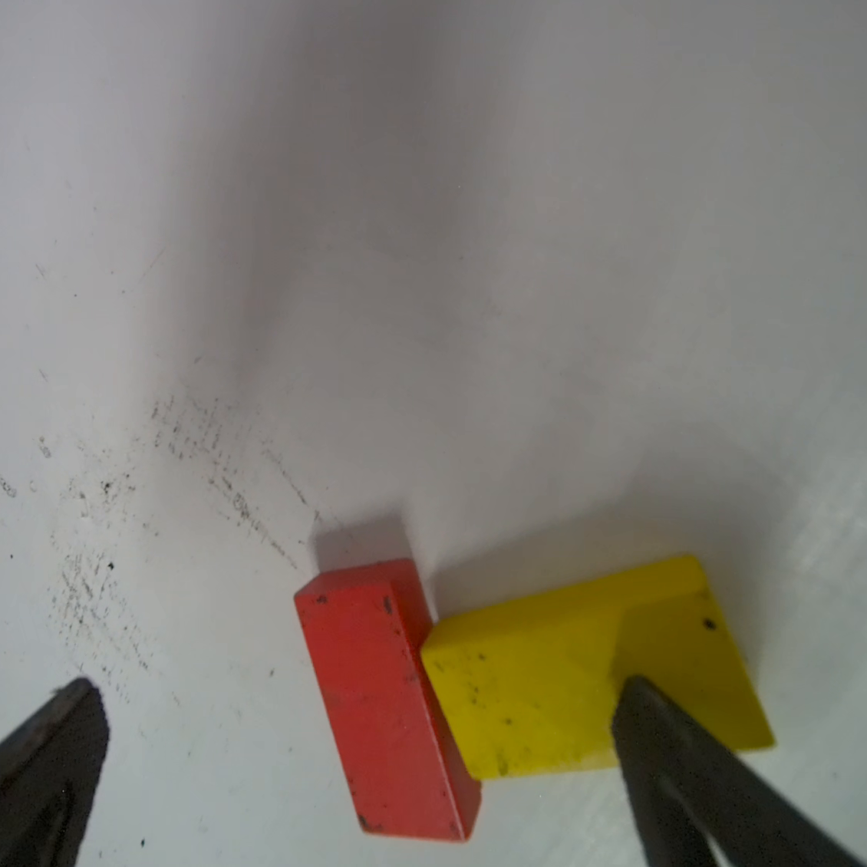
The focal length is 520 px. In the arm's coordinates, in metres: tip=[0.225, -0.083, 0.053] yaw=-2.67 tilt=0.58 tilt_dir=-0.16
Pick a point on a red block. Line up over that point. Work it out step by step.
Red block: at (360, 609)
Going straight down, the gripper lands at: (423, 625)
Error right in the picture: about -0.014 m
Error up in the picture: about 0.001 m
Picture right, in the arm's axes = (cos(yaw), sin(yaw)) = (cos(-2.67), sin(-2.67)) = (-0.891, -0.454)
Picture up, in the arm's axes = (-sin(yaw), cos(yaw)) = (0.454, -0.891)
Move = error right * picture right + error up * picture up = -0.014 * (-0.891, -0.454) + 0.001 * (0.454, -0.891) = (0.013, 0.005) m
Goal = tip + move = (0.225, -0.083) + (0.013, 0.005) = (0.238, -0.078) m
Distance to move = sqrt(0.013^2 + 0.005^2) = 0.014 m
Lined up before moving (within 0.02 m)? 0.014 < 0.02, so yes
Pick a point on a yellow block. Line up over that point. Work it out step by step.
Yellow block: at (529, 663)
Going straight down, the gripper lands at: (423, 625)
Error right in the picture: about 0.025 m
Error up in the picture: about 0.000 m
Picture right, in the arm's axes = (cos(yaw), sin(yaw)) = (cos(-2.67), sin(-2.67)) = (-0.891, -0.454)
Picture up, in the arm's axes = (-sin(yaw), cos(yaw)) = (0.454, -0.891)
Move = error right * picture right + error up * picture up = 0.025 * (-0.891, -0.454) + 0.000 * (0.454, -0.891) = (-0.022, -0.011) m
Goal = tip + move = (0.225, -0.083) + (-0.022, -0.011) = (0.203, -0.094) m
Distance to move = sqrt((-0.022)^2 + (-0.011)^2) = 0.025 m
Lined up before moving (within 0.02 m)? 0.025 >= 0.02, so no
